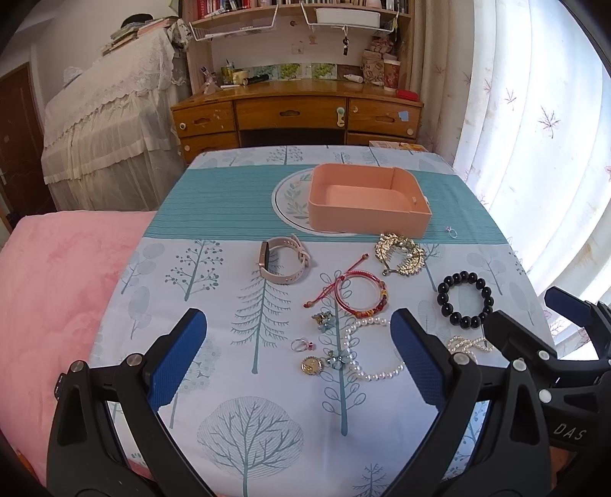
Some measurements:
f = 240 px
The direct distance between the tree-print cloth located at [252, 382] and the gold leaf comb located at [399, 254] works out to 24 cm.
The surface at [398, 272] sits 27 cm from the camera.
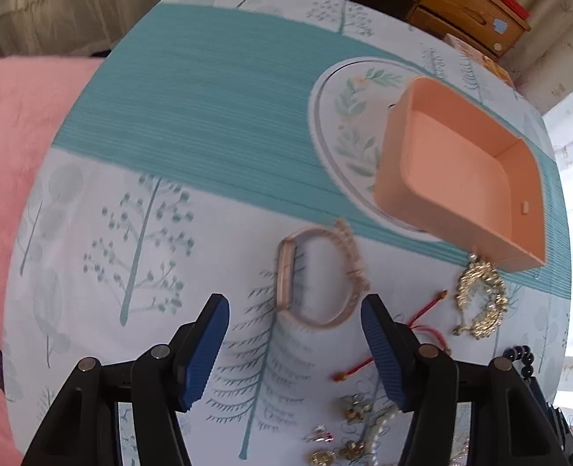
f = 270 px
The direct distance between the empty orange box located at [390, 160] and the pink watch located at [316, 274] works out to 9 cm.
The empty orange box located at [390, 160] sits 17 cm from the camera.
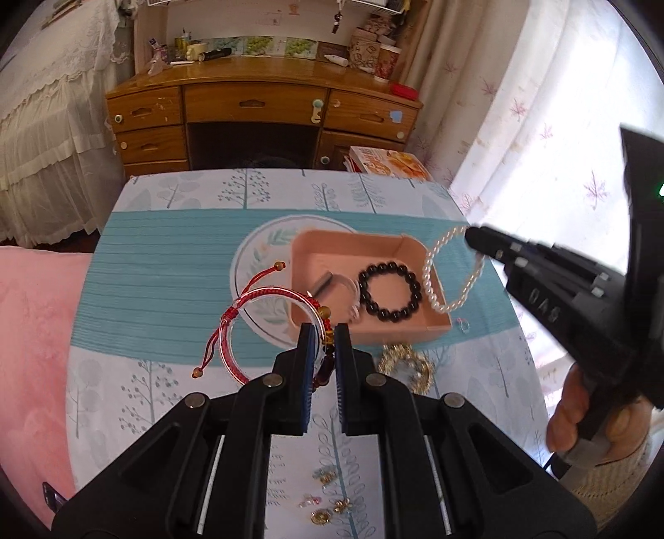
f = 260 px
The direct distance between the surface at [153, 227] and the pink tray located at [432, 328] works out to 38 cm.
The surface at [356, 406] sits 7 cm from the camera.
